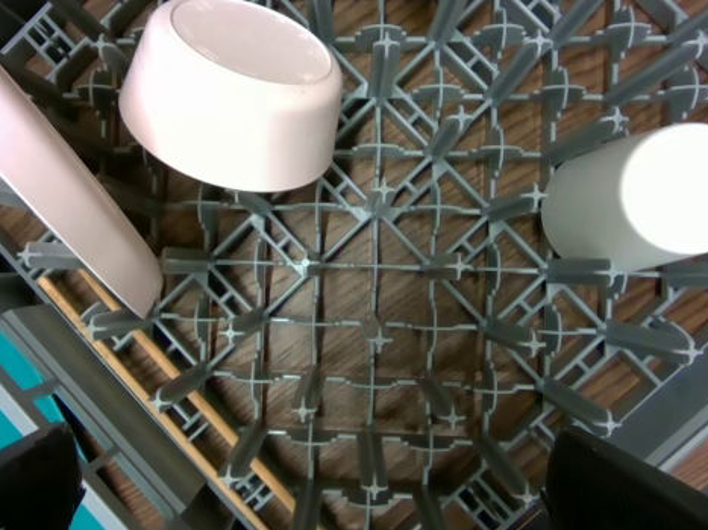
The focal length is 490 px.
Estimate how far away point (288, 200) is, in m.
0.330
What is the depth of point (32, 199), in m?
0.157
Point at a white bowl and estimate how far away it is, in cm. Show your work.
Pixel: (234, 91)
Endpoints: (132, 60), (335, 128)
Span in the image = √((335 − 132)² + (128 − 60)²) = 214 px
Physical span ≈ 10.3 cm
Distance from the camera = focal length × physical span / span in the image = 490 × 10.3 / 214 = 23.6 cm
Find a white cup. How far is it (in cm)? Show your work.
Pixel: (657, 191)
Endpoints: (636, 135), (669, 263)
Span in the image = √((669 − 636)² + (263 − 135)²) = 132 px
Physical span ≈ 6.2 cm
Distance from the camera = focal length × physical span / span in the image = 490 × 6.2 / 132 = 23.0 cm
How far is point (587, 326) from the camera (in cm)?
31.5
